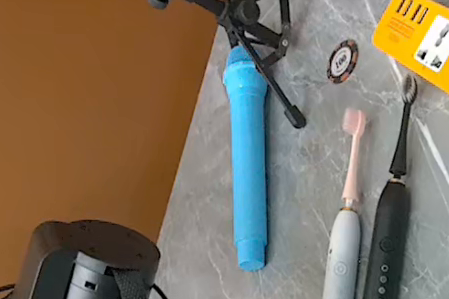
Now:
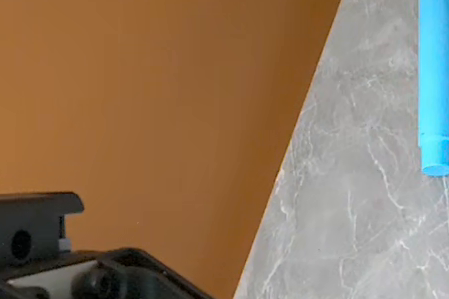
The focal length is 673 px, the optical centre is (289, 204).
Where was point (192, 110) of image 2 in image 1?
hidden
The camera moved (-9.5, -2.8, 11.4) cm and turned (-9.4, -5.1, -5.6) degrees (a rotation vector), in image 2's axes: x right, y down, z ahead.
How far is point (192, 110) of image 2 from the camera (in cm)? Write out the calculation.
Same point in image 1: hidden, so can't triangulate
Depth ~ 72.8 cm
